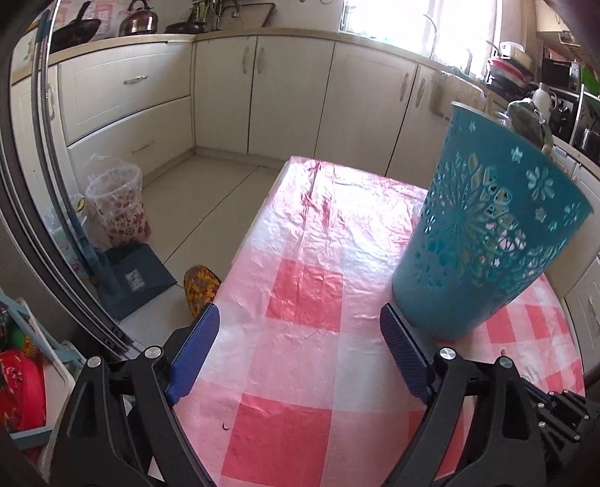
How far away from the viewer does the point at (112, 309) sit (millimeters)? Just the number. 455
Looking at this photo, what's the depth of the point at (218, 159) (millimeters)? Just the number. 1246
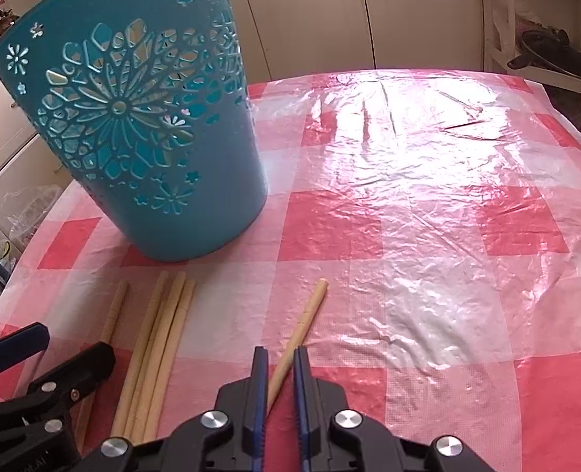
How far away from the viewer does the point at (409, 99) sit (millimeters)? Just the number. 267
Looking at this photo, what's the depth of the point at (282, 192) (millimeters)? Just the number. 207
